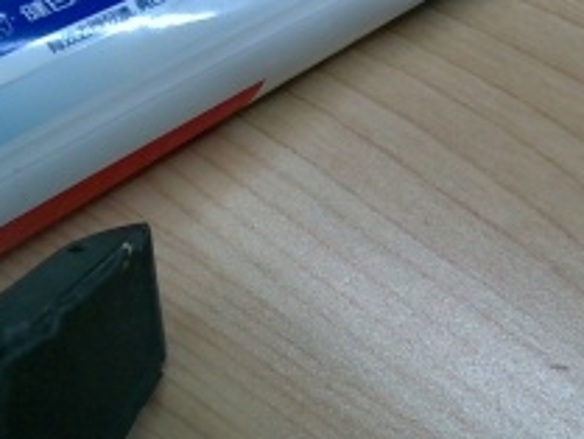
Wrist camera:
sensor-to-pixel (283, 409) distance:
0.10 m.
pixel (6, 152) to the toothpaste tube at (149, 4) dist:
0.03 m.
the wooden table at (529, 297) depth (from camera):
0.10 m.
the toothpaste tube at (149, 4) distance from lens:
0.10 m.
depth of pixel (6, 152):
0.10 m.
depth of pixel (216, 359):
0.10 m.
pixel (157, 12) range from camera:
0.10 m.
